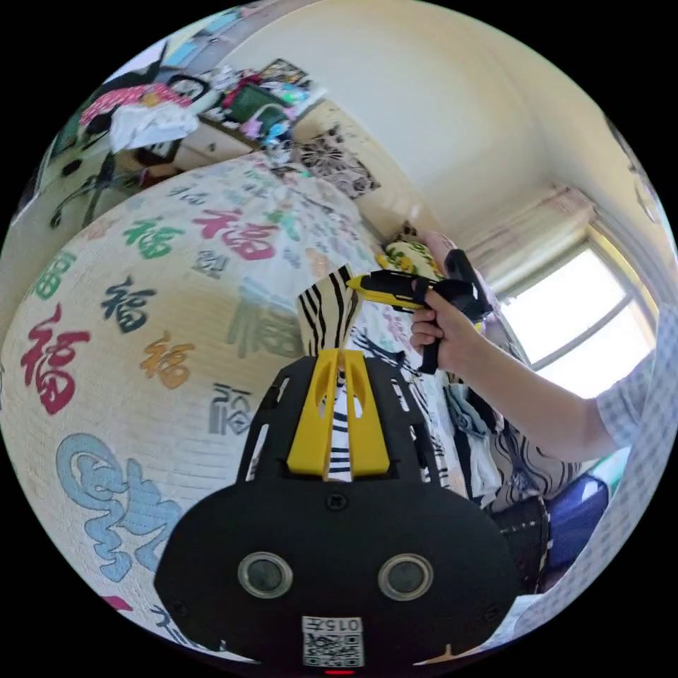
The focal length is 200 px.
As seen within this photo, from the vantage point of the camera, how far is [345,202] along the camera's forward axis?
3.828ft

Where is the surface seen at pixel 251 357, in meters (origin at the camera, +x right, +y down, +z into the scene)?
(-0.145, 0.019, 0.293)

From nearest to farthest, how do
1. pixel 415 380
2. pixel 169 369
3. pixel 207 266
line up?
pixel 169 369 → pixel 207 266 → pixel 415 380

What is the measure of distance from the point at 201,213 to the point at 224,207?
92mm

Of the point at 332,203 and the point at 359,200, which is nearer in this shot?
the point at 332,203

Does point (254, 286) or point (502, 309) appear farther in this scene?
point (502, 309)

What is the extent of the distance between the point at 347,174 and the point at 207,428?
1659 millimetres

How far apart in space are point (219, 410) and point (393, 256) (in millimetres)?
1450

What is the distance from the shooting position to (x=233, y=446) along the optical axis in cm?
21.1

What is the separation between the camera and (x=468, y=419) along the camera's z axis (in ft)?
2.67

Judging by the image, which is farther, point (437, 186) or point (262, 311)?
point (437, 186)

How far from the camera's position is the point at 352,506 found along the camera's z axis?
44 millimetres

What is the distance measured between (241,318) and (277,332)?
7.4cm

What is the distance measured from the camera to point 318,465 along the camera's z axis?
0.06 m

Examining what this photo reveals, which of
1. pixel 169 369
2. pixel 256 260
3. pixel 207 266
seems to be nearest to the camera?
pixel 169 369

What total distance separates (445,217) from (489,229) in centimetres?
49.8

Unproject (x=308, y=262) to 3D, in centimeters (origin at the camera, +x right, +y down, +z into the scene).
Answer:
(-10.8, -25.7, 57.5)

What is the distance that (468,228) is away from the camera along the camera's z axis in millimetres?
1746

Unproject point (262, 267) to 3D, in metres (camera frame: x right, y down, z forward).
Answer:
(-0.182, -0.176, 0.404)

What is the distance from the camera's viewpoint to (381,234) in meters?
1.69

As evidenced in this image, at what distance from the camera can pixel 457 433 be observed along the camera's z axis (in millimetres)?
827

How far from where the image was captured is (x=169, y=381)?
0.613ft

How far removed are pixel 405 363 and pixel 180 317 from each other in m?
0.68
